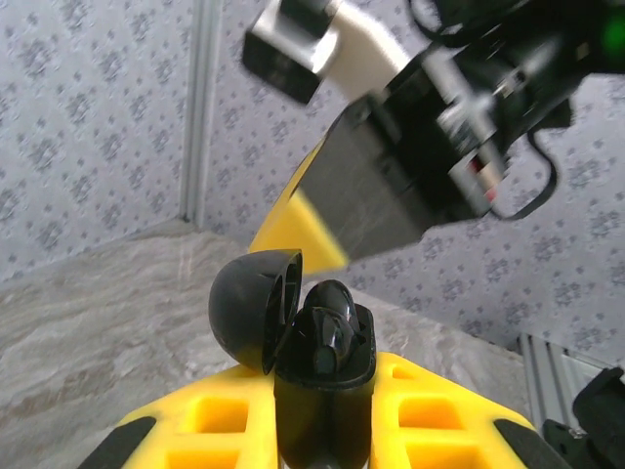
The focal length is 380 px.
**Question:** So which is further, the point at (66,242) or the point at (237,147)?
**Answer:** The point at (237,147)

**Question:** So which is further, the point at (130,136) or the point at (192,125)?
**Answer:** The point at (192,125)

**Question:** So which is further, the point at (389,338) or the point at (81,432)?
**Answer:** The point at (389,338)

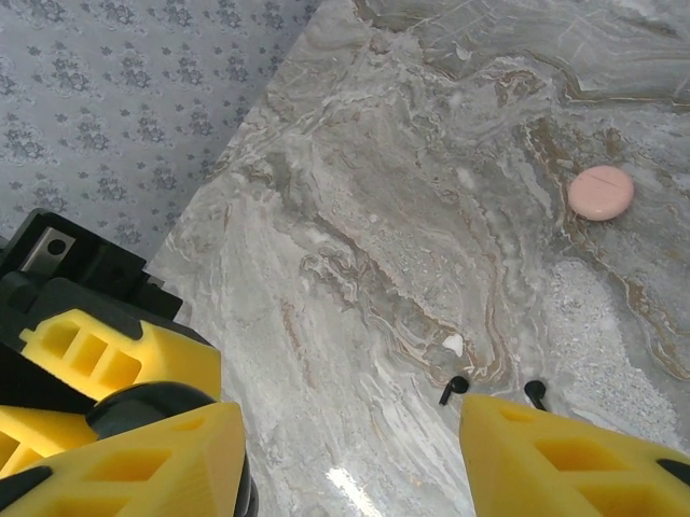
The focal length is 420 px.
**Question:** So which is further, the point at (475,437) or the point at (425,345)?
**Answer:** The point at (425,345)

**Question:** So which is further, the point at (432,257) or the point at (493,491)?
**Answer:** The point at (432,257)

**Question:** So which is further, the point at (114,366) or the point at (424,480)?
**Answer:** The point at (424,480)

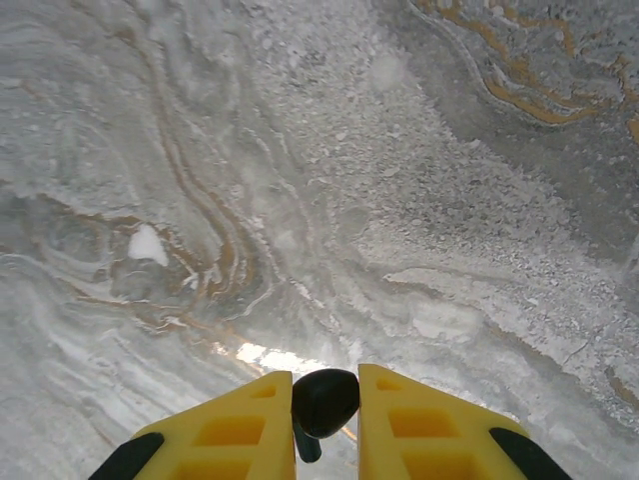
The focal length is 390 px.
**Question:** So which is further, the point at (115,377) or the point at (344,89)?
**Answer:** The point at (115,377)

